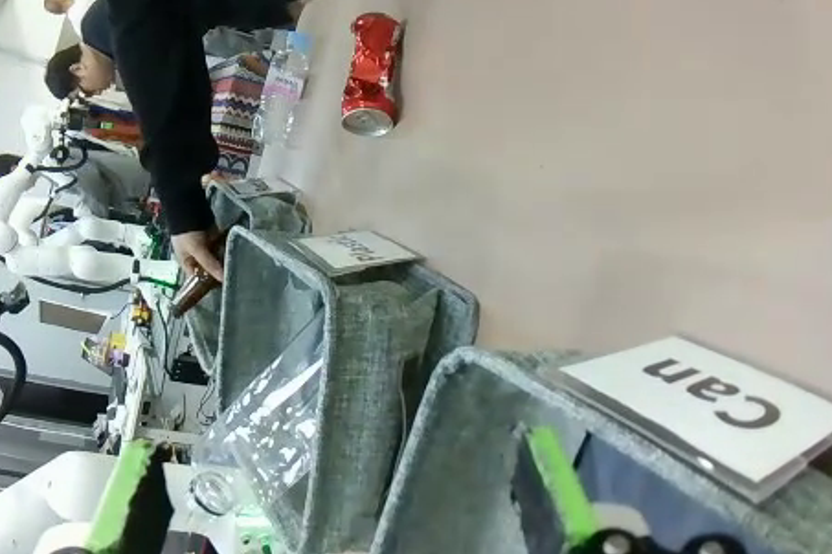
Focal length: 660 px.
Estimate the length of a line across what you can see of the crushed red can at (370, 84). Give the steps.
Real span ≈ 12.6 cm
Edges: (368, 135), (374, 14)
Apparent span = sqrt((374 - 368)^2 + (135 - 14)^2) = 121 px
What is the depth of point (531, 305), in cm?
40.3
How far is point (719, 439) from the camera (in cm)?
19.5
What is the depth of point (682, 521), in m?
0.25
